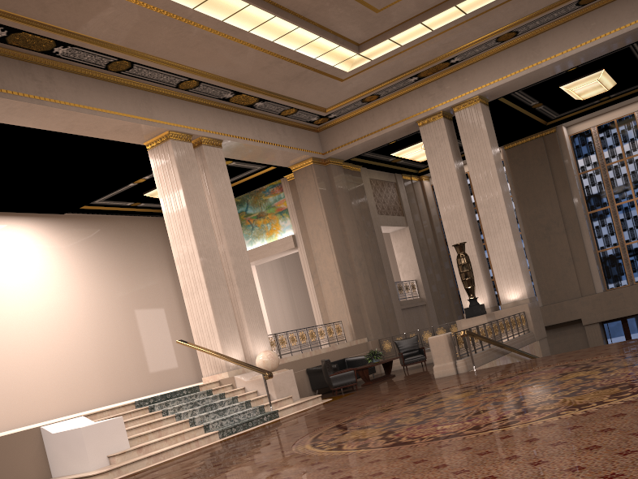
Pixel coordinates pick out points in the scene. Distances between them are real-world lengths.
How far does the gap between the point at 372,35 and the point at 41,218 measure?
977 cm

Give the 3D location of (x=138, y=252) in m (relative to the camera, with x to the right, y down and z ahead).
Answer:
(-5.47, 0.39, 21.82)

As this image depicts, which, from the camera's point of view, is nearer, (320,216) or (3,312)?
(3,312)

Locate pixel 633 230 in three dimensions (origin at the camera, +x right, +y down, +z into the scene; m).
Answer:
(10.25, -0.28, 23.67)

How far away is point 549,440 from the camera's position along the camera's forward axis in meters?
5.31

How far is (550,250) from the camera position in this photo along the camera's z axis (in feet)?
80.0

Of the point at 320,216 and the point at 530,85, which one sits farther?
the point at 320,216

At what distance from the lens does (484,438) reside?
239 inches

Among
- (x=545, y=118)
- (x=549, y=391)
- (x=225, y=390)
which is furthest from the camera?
(x=545, y=118)

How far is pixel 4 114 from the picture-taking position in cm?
1283

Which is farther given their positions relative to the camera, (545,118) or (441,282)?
(441,282)

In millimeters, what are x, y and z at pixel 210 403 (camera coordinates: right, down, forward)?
(-2053, 3091, 13231)

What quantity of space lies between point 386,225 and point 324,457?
16901 mm

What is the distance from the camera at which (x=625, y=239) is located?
23.8 metres

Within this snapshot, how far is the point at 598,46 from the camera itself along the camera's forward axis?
17.4 metres

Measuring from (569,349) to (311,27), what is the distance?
1496 centimetres

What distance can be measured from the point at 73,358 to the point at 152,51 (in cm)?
863

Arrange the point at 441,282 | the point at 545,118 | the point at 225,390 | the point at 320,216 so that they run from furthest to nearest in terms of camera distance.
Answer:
the point at 441,282
the point at 545,118
the point at 320,216
the point at 225,390

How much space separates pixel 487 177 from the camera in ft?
61.4

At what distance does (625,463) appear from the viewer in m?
4.14

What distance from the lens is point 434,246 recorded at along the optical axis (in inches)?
1040

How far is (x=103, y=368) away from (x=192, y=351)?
3.68m

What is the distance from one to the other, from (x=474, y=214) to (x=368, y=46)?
5.48 meters
